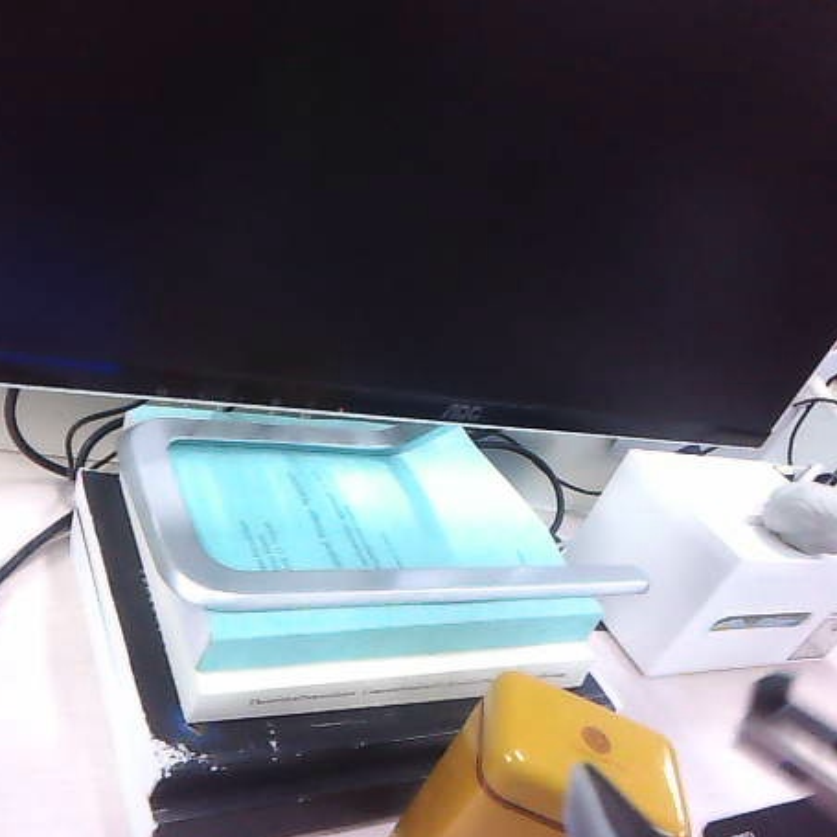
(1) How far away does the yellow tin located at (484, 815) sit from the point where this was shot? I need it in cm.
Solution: about 33.7 centimetres
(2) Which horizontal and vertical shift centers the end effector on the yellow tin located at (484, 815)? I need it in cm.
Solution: right 7.1 centimetres / down 21.6 centimetres
